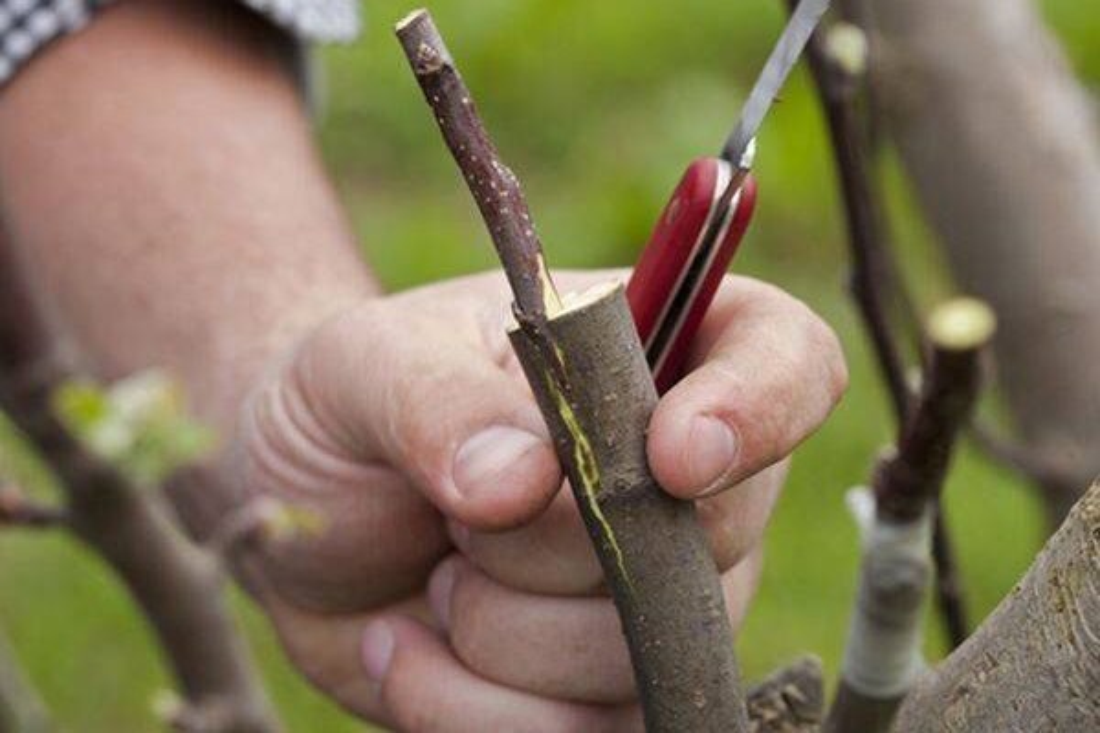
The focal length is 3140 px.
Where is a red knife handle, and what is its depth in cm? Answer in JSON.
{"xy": [686, 264], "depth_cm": 63.5}
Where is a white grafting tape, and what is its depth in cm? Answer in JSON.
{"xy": [869, 629], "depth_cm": 68.2}
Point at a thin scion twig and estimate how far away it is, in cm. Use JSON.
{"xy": [481, 165], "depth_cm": 55.7}
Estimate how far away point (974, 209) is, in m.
0.985
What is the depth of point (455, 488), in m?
0.675
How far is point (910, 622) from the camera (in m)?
0.680
